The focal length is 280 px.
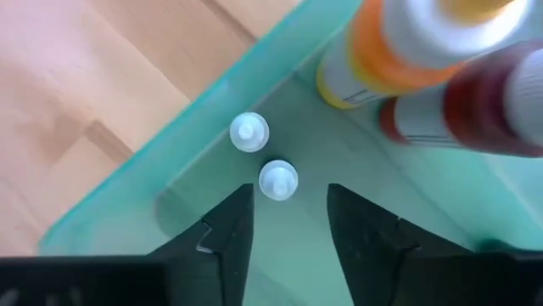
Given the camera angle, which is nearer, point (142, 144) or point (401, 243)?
point (401, 243)

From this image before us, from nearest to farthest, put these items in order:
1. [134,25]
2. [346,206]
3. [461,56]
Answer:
[461,56] → [346,206] → [134,25]

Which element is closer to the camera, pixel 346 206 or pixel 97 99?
pixel 346 206

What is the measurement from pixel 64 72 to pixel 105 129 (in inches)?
1.52

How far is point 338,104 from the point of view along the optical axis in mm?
146

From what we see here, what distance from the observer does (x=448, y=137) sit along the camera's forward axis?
0.100 metres

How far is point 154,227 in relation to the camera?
0.158m

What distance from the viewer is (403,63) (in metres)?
0.073

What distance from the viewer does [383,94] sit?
97 millimetres

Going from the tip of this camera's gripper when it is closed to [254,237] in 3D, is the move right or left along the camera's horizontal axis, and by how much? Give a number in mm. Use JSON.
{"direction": "left", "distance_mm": 21}

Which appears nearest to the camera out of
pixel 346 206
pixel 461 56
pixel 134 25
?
pixel 461 56

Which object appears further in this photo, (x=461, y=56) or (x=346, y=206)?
(x=346, y=206)

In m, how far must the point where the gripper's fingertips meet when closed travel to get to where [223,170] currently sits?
0.061

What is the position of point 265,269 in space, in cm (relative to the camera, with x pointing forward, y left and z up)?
(16.0, 0.3, -6.8)

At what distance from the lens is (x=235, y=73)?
0.154m

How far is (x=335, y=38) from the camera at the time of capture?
15.3 centimetres

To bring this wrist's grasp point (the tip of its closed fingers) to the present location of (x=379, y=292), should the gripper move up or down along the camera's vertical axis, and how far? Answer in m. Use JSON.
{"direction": "down", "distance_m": 0.018}

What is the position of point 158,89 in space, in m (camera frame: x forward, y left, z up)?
(0.154, 0.063, 0.035)

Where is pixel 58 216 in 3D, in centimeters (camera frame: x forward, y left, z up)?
(15.7, 12.3, -3.7)

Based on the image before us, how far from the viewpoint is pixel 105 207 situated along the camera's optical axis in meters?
0.157

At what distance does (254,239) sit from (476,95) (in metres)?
0.125

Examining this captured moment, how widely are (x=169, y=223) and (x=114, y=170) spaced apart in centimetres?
4.3

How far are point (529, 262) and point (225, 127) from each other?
137 millimetres

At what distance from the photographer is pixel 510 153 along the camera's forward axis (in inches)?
3.34

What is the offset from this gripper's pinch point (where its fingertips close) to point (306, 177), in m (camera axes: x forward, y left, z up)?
(0.048, -0.009, 0.005)

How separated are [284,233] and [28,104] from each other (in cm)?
16.2

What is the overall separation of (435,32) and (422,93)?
0.183 ft
